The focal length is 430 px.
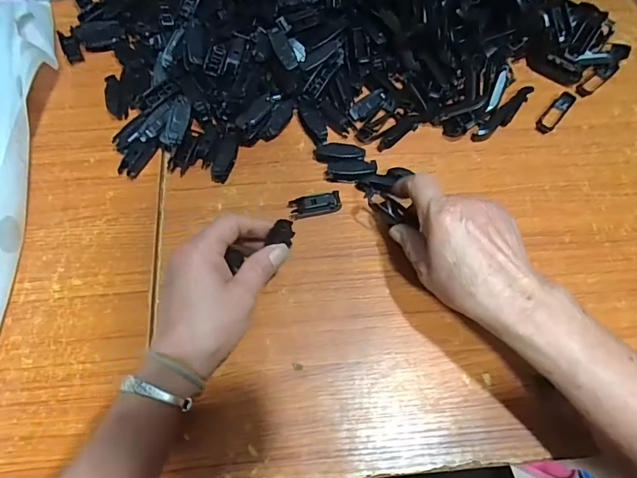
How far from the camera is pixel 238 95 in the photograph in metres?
0.409

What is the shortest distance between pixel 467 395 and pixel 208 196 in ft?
0.957

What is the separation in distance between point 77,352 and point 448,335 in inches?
12.37

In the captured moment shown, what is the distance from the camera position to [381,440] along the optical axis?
0.342 m

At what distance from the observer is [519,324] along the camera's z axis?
28.4 cm

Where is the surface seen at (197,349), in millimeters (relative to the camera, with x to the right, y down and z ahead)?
(-82, 74, 290)

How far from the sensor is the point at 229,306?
12.02 inches

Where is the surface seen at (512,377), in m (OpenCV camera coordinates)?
(0.160, 0.114, 0.360)

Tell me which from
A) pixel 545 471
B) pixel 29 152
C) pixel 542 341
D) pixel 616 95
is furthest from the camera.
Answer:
pixel 545 471

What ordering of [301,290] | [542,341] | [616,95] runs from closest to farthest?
[542,341], [301,290], [616,95]

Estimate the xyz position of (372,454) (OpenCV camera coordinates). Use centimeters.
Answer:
(4.2, 16.8, 33.8)

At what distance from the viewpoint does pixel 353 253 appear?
0.404 m

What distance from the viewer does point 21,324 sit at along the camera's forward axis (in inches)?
14.46

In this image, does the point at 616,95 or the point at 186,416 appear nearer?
the point at 186,416

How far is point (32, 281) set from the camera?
15.07 inches

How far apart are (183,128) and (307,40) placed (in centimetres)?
16.3

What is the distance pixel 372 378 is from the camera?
1.180 feet

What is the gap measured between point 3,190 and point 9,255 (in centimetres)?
5.7

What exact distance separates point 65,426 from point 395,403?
0.263 m

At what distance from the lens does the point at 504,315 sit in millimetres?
288

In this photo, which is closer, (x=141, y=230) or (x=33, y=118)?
(x=141, y=230)

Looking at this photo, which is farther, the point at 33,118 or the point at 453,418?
the point at 33,118

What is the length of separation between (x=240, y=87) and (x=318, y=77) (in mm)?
85
